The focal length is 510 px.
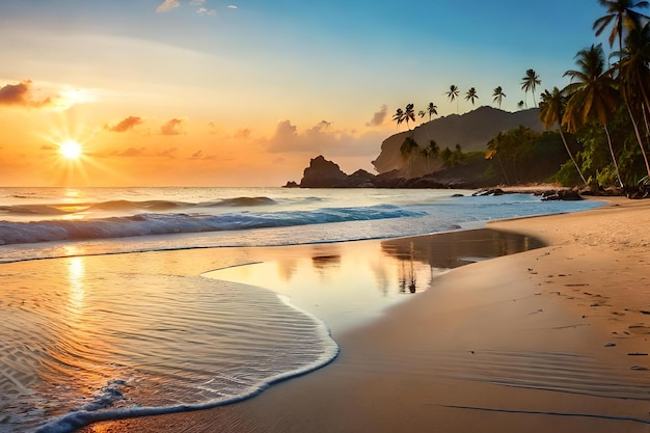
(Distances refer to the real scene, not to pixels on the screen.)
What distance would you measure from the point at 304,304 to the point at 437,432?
401 centimetres

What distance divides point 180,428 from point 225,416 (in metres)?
0.30

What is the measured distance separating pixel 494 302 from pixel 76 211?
34.0 meters

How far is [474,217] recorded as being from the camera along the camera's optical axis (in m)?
26.4

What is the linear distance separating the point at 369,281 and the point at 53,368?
5.32 m

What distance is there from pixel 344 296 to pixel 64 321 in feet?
11.9

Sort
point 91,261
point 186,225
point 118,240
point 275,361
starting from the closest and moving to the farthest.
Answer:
point 275,361 → point 91,261 → point 118,240 → point 186,225

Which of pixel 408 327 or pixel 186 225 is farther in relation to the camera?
pixel 186 225

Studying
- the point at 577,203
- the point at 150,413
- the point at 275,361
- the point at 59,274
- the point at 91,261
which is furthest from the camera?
the point at 577,203

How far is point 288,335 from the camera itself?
530cm

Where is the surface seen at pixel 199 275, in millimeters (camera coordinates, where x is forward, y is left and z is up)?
(9383, 2293, -1085)

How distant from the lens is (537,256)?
1033 cm

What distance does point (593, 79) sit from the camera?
40469 mm

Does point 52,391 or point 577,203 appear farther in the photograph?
point 577,203

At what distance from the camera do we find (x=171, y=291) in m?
7.68

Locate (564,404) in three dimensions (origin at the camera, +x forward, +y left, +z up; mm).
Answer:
(3260, -1524, -1197)

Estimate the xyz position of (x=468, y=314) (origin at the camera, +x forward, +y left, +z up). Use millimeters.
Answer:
(6004, -1687, -1145)

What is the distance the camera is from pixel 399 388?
3709 millimetres

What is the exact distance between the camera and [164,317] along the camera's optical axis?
595 cm

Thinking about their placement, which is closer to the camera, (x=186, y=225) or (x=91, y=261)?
(x=91, y=261)

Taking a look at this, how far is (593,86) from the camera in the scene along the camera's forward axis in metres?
39.0

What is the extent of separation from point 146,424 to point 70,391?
2.81ft

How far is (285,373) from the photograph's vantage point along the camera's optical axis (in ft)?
13.5
